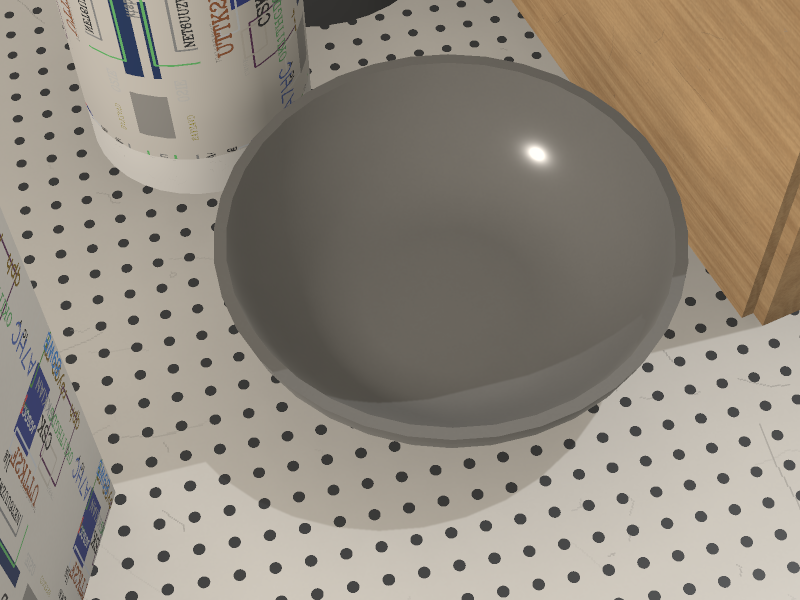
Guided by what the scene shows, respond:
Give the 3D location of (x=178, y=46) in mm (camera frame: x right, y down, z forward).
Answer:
(-53, -61, 343)

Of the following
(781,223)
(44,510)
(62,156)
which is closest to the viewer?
(44,510)

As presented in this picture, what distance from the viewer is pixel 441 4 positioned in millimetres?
430

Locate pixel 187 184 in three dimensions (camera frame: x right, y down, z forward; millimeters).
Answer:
(-58, -31, 388)

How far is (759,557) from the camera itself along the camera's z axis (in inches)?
13.03

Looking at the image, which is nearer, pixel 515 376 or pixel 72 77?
pixel 515 376

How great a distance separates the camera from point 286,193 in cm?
36.7

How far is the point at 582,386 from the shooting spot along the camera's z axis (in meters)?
0.338

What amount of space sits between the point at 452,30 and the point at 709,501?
16.4 cm

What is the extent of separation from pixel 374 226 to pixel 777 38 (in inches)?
4.77

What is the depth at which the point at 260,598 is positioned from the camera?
32.7 cm

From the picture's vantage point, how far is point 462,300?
1.201 feet

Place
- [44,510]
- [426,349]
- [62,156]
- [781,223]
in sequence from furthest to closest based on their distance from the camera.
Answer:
[62,156] → [426,349] → [781,223] → [44,510]

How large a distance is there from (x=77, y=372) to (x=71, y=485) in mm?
59

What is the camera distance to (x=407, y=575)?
0.329 m

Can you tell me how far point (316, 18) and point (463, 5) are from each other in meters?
0.045

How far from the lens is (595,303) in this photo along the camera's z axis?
0.360 meters

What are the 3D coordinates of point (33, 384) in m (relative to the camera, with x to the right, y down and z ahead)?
(-0.071, 0.016, 0.275)

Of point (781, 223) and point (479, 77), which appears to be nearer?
point (781, 223)

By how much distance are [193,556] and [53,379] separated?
2.65 inches

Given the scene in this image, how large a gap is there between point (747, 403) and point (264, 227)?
128mm

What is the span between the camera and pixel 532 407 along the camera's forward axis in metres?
0.340

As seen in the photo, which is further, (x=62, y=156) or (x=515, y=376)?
(x=62, y=156)
